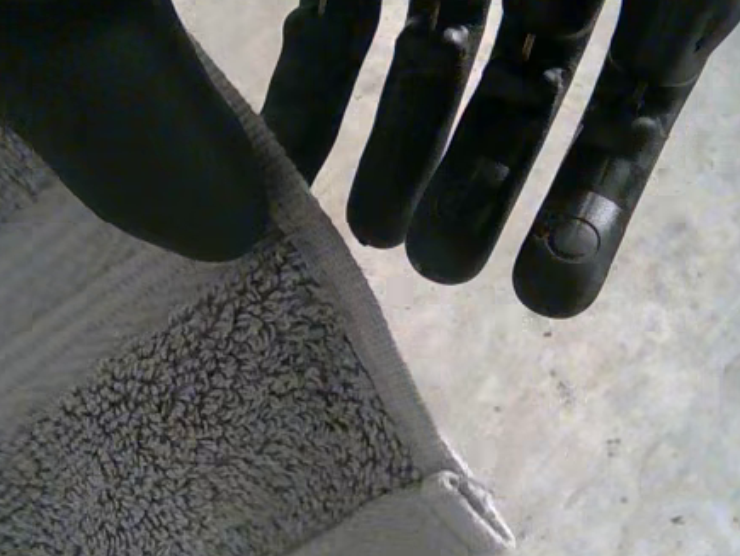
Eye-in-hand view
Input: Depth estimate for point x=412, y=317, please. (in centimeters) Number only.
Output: 60.2
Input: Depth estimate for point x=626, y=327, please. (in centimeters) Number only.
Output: 68.0
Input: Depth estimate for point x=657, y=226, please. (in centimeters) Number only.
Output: 72.5
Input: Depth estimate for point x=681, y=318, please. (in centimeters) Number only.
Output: 70.6
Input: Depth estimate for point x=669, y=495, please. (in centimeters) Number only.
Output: 64.8
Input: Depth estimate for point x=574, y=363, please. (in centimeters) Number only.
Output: 64.8
